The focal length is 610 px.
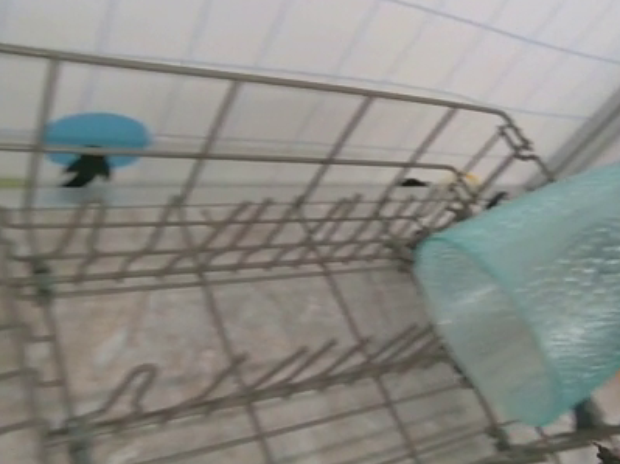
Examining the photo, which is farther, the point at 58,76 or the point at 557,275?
the point at 58,76

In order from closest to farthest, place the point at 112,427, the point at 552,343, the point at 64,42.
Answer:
the point at 552,343, the point at 112,427, the point at 64,42

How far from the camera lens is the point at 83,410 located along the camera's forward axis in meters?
0.36

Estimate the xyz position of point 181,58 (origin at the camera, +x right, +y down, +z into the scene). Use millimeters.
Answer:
(-96, -128, 460)

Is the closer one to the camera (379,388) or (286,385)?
(286,385)

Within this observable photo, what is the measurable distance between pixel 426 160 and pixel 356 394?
1.116 feet

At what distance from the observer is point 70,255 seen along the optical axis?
1.396ft

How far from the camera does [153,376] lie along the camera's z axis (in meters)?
0.40

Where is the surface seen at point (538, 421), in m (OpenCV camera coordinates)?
(0.080, 0.066, 0.210)

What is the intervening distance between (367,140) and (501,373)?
44.4 cm

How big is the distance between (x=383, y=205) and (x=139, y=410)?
379 millimetres

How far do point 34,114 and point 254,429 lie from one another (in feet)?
0.90

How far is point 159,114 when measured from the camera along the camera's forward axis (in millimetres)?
493

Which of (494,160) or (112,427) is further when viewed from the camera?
(494,160)

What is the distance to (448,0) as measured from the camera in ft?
1.75

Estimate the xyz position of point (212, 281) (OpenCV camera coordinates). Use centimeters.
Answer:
(-7.7, 4.0, 47.7)

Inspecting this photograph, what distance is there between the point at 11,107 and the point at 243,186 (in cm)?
23.0

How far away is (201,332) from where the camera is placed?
0.44 meters

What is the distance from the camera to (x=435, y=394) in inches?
20.02

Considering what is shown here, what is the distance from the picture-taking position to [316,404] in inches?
17.62

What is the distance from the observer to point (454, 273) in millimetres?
222

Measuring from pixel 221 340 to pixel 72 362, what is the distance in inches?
4.28

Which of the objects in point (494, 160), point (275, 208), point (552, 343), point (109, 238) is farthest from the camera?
point (494, 160)
